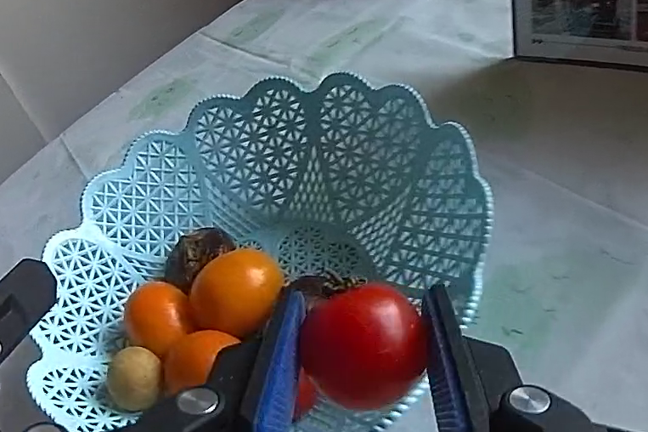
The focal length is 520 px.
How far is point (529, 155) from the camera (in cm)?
27.2
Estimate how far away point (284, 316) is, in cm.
10.8
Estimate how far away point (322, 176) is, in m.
0.28
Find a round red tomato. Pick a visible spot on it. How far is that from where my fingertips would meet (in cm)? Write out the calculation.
Where the fingertips would meet: at (367, 313), depth: about 12.9 cm
Round red tomato: at (365, 345), depth: about 10.4 cm
Ahead = object depth - fingertip depth = 10.4 - 12.9 = -2.5 cm
Right of the fingertips: about -0.1 cm
Down from the fingertips: about 0.0 cm
Total distance = sqrt(ahead^2 + right^2 + down^2) = sqrt((-2.5)^2 + (-0.1)^2 + 0.0^2) = 2.5 cm
